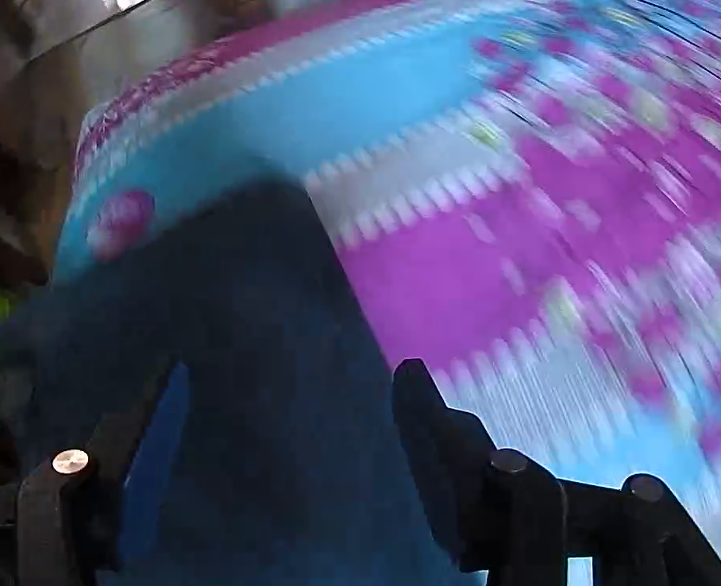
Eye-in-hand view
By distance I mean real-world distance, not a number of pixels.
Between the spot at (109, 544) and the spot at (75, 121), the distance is 55.0 inches.
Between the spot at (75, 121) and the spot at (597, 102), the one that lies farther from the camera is the spot at (75, 121).
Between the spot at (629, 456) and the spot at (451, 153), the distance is 6.2 inches.
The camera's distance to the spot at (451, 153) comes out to 9.0 inches.
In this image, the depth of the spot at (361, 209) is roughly 8.7 inches.
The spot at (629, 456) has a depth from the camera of 6.1 inches.
